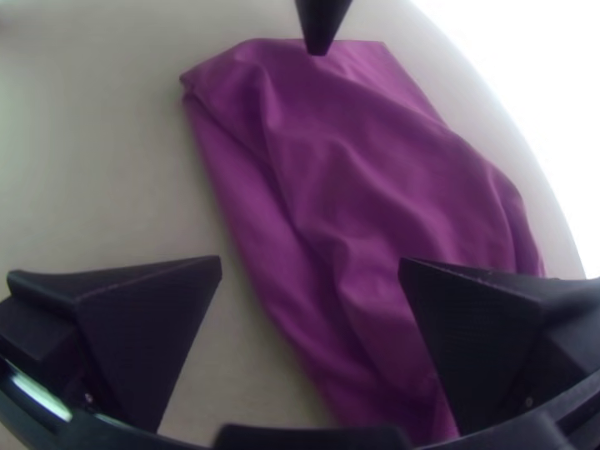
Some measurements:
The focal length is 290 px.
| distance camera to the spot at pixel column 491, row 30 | 13.1 in. |
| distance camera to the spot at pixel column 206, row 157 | 5.9 in. |
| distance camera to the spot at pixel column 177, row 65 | 6.4 in. |
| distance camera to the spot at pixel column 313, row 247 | 5.3 in. |
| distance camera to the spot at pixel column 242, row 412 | 4.7 in. |
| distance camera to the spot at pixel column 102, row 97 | 5.5 in. |
